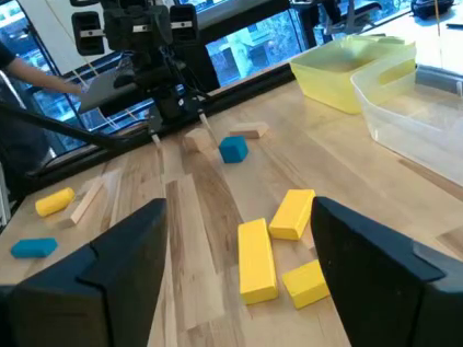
| lateral correction for the yellow blocks at column 257, row 262 (centimetres; count right as positive) | 3.1 |
| the yellow blocks at column 257, row 262 vertical offset from gripper line, end-effector frame (centimetres; use signs: + is down) | 14.6 |
| the yellow blocks at column 257, row 262 range from camera (centimetres) | 31.3 |
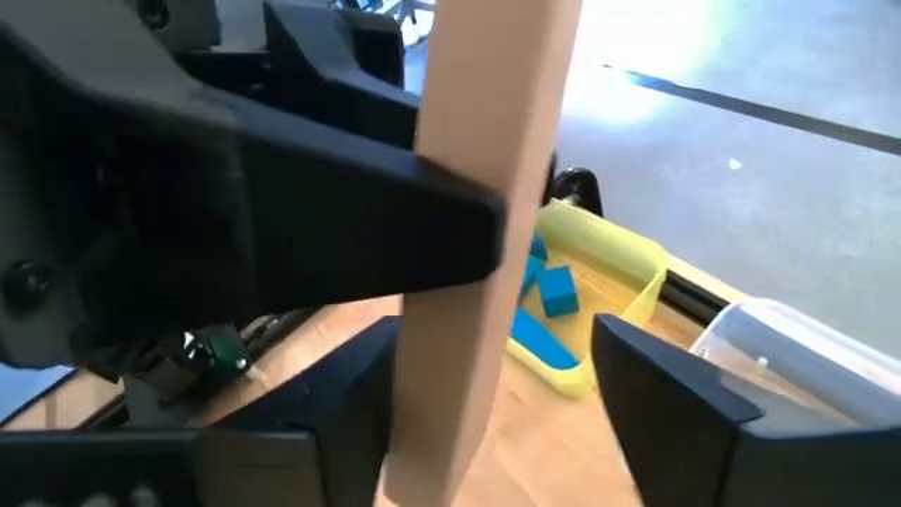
| lateral correction for the yellow bin at column 618, row 254 (centimetres; positive means right) | 12.2 |
| the yellow bin at column 618, row 254 range from camera (centimetres) | 38.0 |
